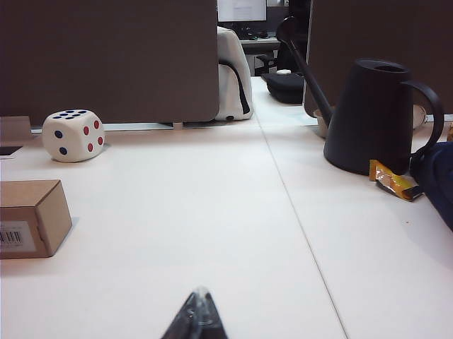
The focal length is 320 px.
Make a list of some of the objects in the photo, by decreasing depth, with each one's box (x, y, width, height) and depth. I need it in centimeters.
black case: [261, 73, 43, 31]; 96.2 cm
white backpack: [215, 27, 38, 94]; 79.9 cm
computer monitor: [0, 0, 219, 126]; 69.2 cm
computer monitor: [308, 0, 145, 114]; 66.8 cm
white dice: [42, 109, 63, 53]; 57.8 cm
black watering can: [277, 17, 167, 158]; 50.5 cm
orange snack wrapper: [369, 160, 54, 41]; 48.9 cm
dark blue bag: [411, 142, 42, 88]; 46.0 cm
brown cardboard box: [0, 180, 71, 79]; 34.4 cm

